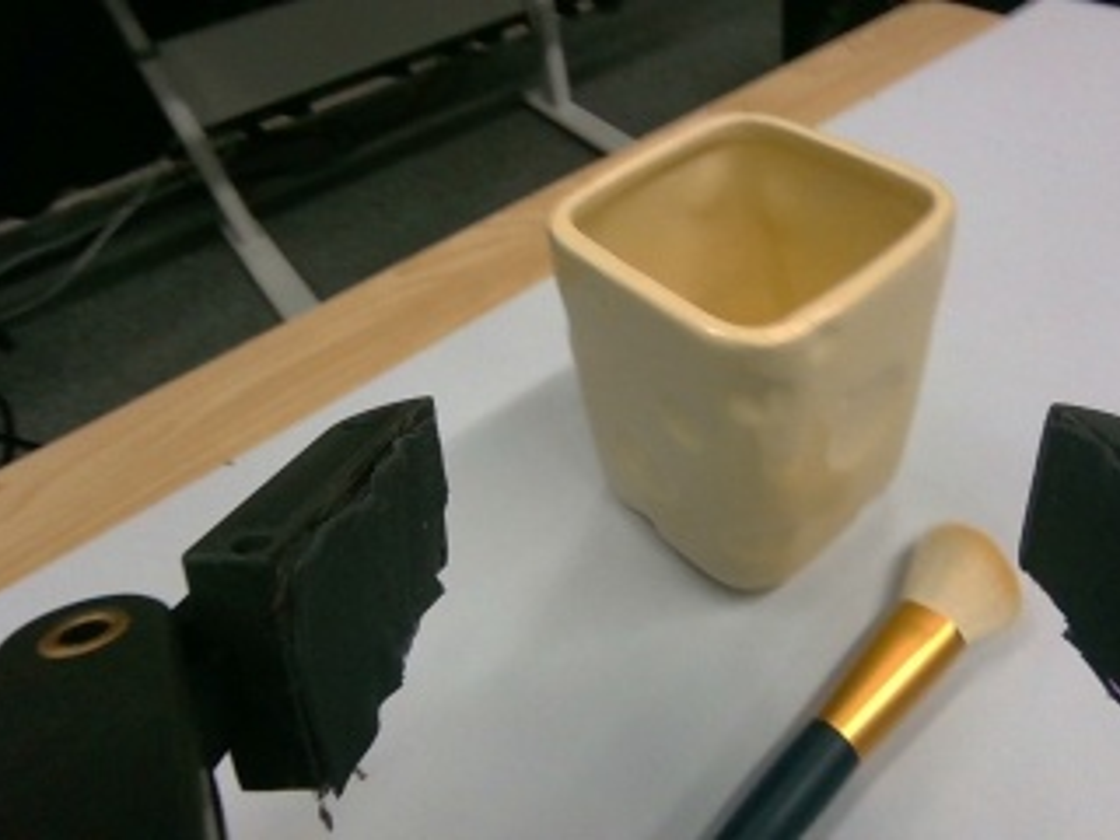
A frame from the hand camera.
more remote of the cream ceramic cup and the smooth dark blue handle	the cream ceramic cup
the cream ceramic cup real width	9.9 cm
